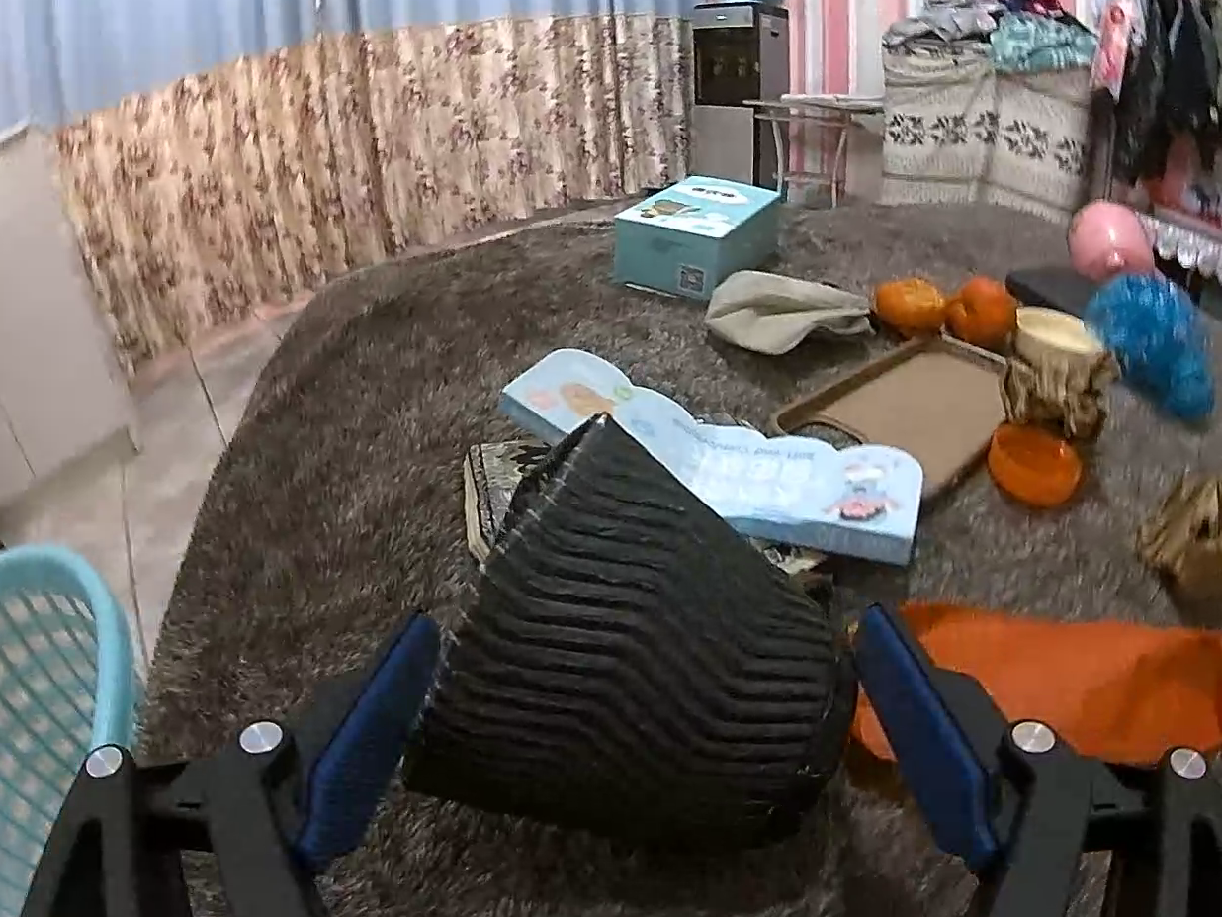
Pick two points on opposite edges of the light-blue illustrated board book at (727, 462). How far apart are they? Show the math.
Real size ≈ 14.0 cm
Edges: (503, 393), (917, 521)
Size in pixels = √((917 - 503)² + (521 - 393)²) = 433 px
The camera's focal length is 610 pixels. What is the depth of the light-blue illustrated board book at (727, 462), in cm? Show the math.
Depth = focal length × real size / size in pixels = 610 × 14.0 / 433 = 19.7 cm
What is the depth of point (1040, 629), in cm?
15.2
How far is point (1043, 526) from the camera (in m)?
0.19
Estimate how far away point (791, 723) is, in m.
0.09
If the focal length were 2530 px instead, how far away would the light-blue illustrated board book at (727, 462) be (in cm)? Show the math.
Depth = focal length × real size / size in pixels = 2530 × 14.0 / 433 = 81.8 cm
